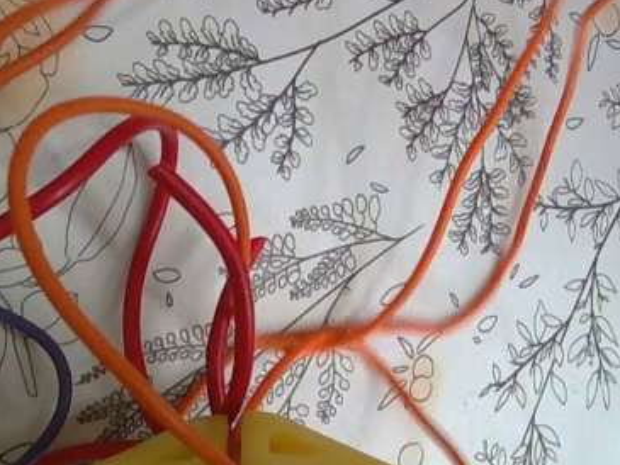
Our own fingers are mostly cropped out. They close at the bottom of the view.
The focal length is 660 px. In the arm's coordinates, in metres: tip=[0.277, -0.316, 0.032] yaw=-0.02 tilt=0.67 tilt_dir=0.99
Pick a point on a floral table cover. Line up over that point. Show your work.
Floral table cover: pixel (343, 44)
Spot straight below the gripper: (195, 428)
Offset right in the picture ≈ 0.029 m
Offset up in the picture ≈ 0.067 m
Picture right, in the arm's axes = (cos(yaw), sin(yaw)) = (cos(-0.02), sin(-0.02)) = (1.000, -0.020)
Picture up, in the arm's axes = (-sin(yaw), cos(yaw)) = (0.020, 1.000)
Move = offset right · picture right + offset up · picture up = 0.029 · (1.000, -0.020) + 0.067 · (0.020, 1.000) = (0.030, 0.066) m
Goal = tip + move = (0.277, -0.316) + (0.030, 0.066) = (0.307, -0.250) m
Distance to move = √(0.030² + 0.066²) = 0.072 m
Already lined up (within 0.02 m)? 0.072 ≥ 0.02, so no
